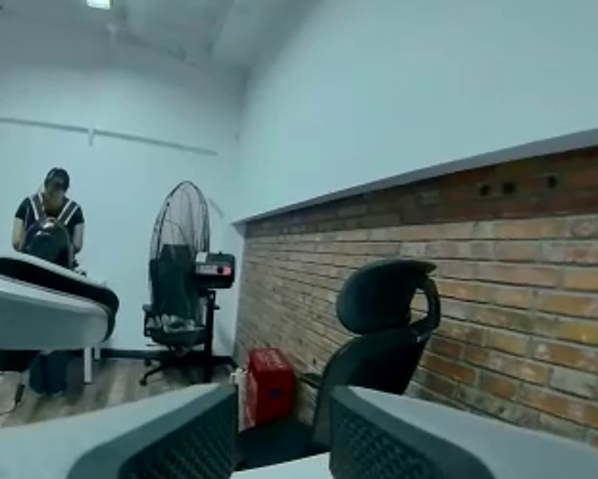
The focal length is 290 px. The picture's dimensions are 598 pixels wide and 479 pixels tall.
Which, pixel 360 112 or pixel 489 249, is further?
pixel 360 112

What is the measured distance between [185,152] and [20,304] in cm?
285.8

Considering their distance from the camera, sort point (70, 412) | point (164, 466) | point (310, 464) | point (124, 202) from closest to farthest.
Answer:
point (164, 466), point (310, 464), point (70, 412), point (124, 202)

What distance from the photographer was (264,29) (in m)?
2.25

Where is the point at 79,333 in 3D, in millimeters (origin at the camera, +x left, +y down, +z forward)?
(115, 49, 127)

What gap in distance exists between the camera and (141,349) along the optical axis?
2.42 meters

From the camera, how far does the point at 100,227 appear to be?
2309 mm

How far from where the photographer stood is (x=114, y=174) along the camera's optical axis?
236.6 cm

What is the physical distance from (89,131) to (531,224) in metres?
3.12

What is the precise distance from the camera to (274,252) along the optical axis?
206.3 centimetres

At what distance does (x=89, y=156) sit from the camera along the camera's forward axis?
225.9 cm

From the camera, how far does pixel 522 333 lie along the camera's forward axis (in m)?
0.61

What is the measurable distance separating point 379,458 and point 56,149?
3136 millimetres

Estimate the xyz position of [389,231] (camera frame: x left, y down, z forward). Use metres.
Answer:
(-0.341, -0.030, 1.081)

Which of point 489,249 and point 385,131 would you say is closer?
point 489,249

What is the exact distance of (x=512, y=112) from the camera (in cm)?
55.9

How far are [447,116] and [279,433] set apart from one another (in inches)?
47.78

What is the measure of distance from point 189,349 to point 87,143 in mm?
2112

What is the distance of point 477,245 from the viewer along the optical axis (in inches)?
29.81

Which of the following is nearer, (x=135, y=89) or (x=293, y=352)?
(x=293, y=352)

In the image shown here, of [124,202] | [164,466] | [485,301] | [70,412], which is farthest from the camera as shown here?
[124,202]

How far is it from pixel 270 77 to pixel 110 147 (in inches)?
61.97

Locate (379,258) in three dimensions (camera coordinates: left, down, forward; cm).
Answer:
(-31.3, 7.4, 111.4)
